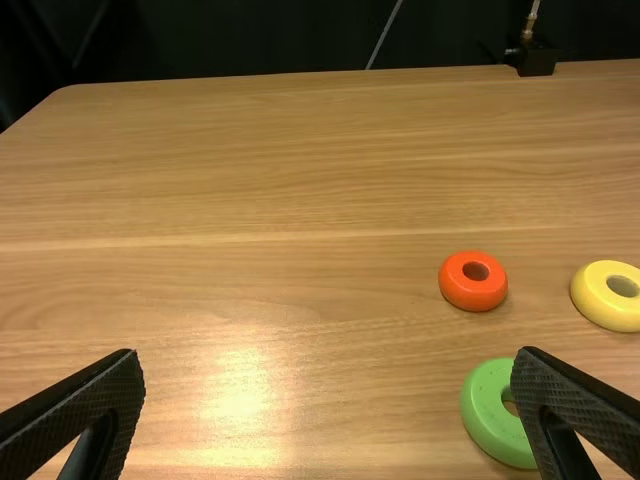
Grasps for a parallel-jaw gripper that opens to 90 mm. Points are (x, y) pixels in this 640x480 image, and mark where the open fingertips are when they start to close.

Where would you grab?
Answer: [[422, 272], [521, 305]]

